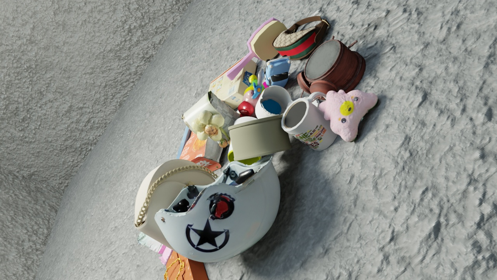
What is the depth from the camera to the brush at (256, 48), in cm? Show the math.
Opposite edges: (273, 17), (231, 79)
Real span parallel to the image plane ~ 22.4 cm
Apparent span = sqrt((273 - 231)**2 + (79 - 17)**2) = 75 px
Focal length ~ 360 px
Depth = focal length * real span / apparent span = 360 * 22.4 / 75 = 107.5 cm
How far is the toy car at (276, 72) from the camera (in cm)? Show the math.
Opposite edges: (282, 57), (282, 87)
Real span parallel to the image plane ~ 7.6 cm
Apparent span = 87 - 57 = 30 px
Depth = focal length * real span / apparent span = 360 * 7.6 / 30 = 91.2 cm
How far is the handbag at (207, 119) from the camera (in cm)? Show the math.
Opposite edges: (187, 110), (228, 143)
Real span parallel to the image plane ~ 14.5 cm
Apparent span = sqrt((228 - 187)**2 + (143 - 110)**2) = 53 px
Depth = focal length * real span / apparent span = 360 * 14.5 / 53 = 98.5 cm
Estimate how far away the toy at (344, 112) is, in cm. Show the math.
Opposite edges: (372, 93), (343, 140)
Real span parallel to the image plane ~ 10.4 cm
Apparent span = sqrt((372 - 343)**2 + (140 - 93)**2) = 55 px
Depth = focal length * real span / apparent span = 360 * 10.4 / 55 = 68.1 cm
